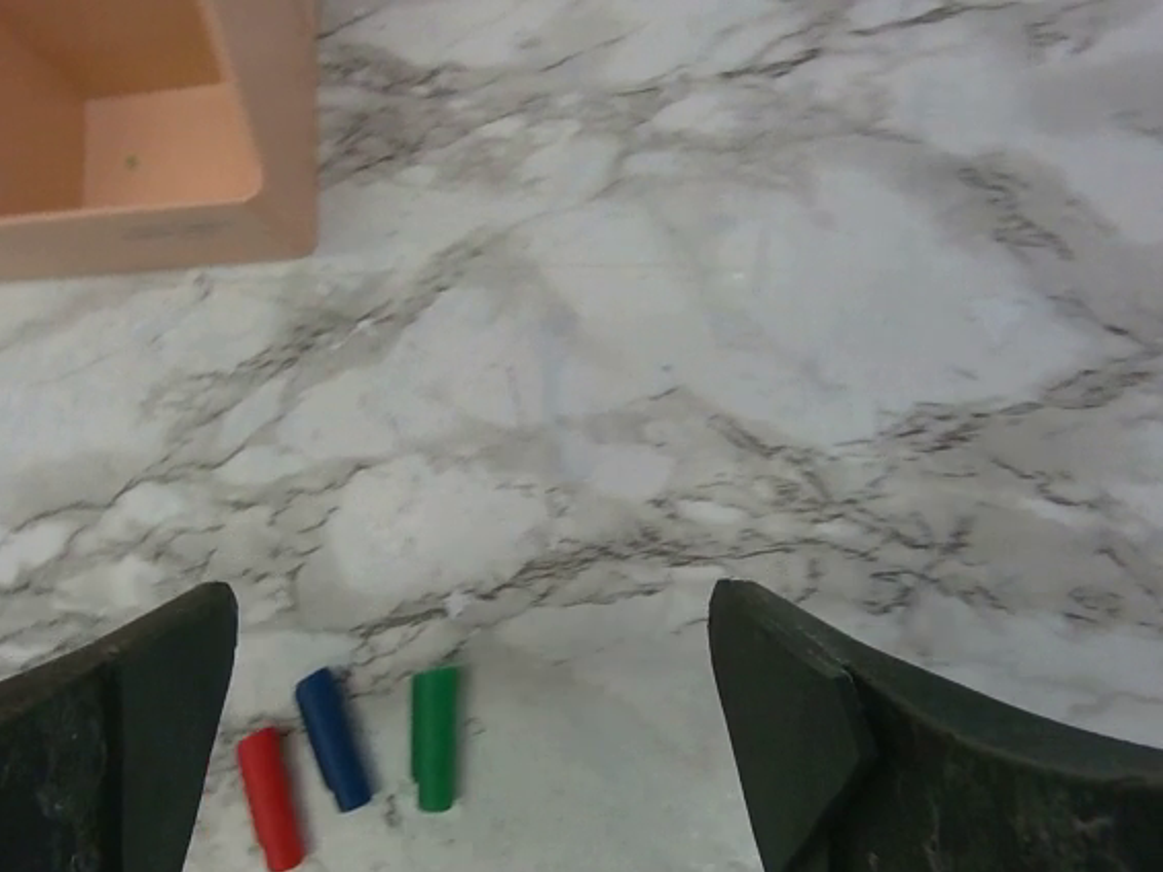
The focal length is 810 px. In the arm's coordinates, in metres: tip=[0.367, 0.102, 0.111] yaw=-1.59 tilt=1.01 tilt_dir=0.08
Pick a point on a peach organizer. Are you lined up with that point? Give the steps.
Peach organizer: at (38, 138)
Where the gripper would land if lowered vertically: (529, 597)
Offset right in the picture: about -0.149 m
Offset up in the picture: about 0.141 m
Picture right, in the arm's axes = (cos(yaw), sin(yaw)) = (cos(-1.59), sin(-1.59)) = (-0.019, -1.000)
Picture up, in the arm's axes = (-sin(yaw), cos(yaw)) = (1.000, -0.019)
Move = offset right * picture right + offset up * picture up = -0.149 * (-0.019, -1.000) + 0.141 * (1.000, -0.019) = (0.144, 0.146) m
New position = tip + move = (0.367, 0.102) + (0.144, 0.146) = (0.511, 0.248) m
Distance to move = sqrt(0.144^2 + 0.146^2) = 0.205 m
Lined up (within 0.02 m)? 0.205 >= 0.02, so no
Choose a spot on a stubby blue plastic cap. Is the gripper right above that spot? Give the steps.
Stubby blue plastic cap: at (321, 698)
Where the gripper would land if lowered vertically: (529, 597)
Offset right in the picture: about -0.061 m
Offset up in the picture: about -0.029 m
Picture right, in the arm's axes = (cos(yaw), sin(yaw)) = (cos(-1.59), sin(-1.59)) = (-0.019, -1.000)
Picture up, in the arm's axes = (-sin(yaw), cos(yaw)) = (1.000, -0.019)
Move = offset right * picture right + offset up * picture up = -0.061 * (-0.019, -1.000) + (-0.029) * (1.000, -0.019) = (-0.028, 0.062) m
New position = tip + move = (0.367, 0.102) + (-0.028, 0.062) = (0.339, 0.164) m
Distance to move = sqrt((-0.028)^2 + 0.062^2) = 0.068 m
Lined up (within 0.02 m)? 0.068 >= 0.02, so no
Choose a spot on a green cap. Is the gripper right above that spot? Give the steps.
Green cap: at (434, 704)
Where the gripper would land if lowered vertically: (529, 597)
Offset right in the picture: about -0.027 m
Offset up in the picture: about -0.031 m
Picture right, in the arm's axes = (cos(yaw), sin(yaw)) = (cos(-1.59), sin(-1.59)) = (-0.019, -1.000)
Picture up, in the arm's axes = (-sin(yaw), cos(yaw)) = (1.000, -0.019)
Move = offset right * picture right + offset up * picture up = -0.027 * (-0.019, -1.000) + (-0.031) * (1.000, -0.019) = (-0.030, 0.028) m
New position = tip + move = (0.367, 0.102) + (-0.030, 0.028) = (0.337, 0.130) m
Distance to move = sqrt((-0.030)^2 + 0.028^2) = 0.041 m
Lined up (within 0.02 m)? 0.041 >= 0.02, so no
